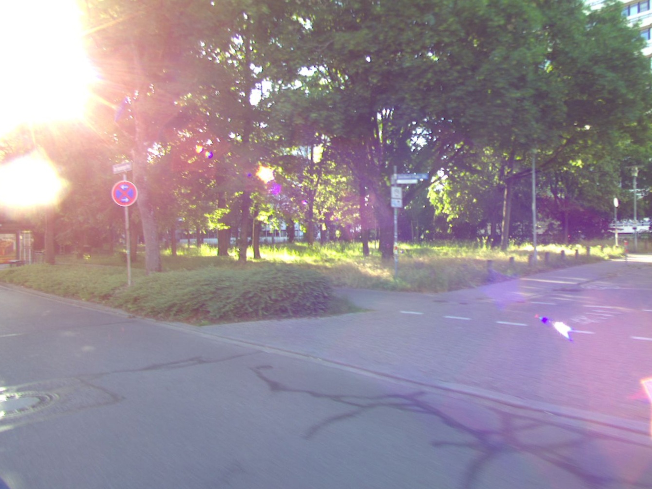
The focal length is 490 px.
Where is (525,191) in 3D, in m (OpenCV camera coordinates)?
(12.66, -3.27, 29.89)

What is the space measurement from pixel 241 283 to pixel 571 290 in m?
7.72

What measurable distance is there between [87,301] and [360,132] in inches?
329

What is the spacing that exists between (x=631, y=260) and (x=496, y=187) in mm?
12796

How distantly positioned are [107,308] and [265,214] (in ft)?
44.6

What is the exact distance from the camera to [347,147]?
15.9 m

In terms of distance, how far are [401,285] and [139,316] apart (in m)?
6.07

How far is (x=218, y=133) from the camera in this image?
1723 centimetres

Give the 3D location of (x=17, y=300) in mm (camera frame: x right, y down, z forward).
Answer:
(-9226, 1630, 15562)

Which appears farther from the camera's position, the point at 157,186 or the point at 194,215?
the point at 194,215

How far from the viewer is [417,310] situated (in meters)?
9.37

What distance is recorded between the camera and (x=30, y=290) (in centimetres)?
1757

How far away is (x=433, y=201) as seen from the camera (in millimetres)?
34271

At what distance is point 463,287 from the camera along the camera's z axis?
1204 centimetres

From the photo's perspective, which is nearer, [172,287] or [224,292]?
[224,292]

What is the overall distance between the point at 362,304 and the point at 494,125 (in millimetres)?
5816

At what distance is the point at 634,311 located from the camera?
7.85 metres

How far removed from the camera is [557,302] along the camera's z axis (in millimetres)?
9337

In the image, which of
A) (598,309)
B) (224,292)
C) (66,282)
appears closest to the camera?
(598,309)

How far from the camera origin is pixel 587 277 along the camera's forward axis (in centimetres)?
1313

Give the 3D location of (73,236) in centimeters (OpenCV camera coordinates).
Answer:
(-1816, -59, 3699)

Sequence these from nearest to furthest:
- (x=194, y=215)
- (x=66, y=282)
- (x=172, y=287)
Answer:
(x=172, y=287), (x=66, y=282), (x=194, y=215)

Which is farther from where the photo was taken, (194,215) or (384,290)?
(194,215)
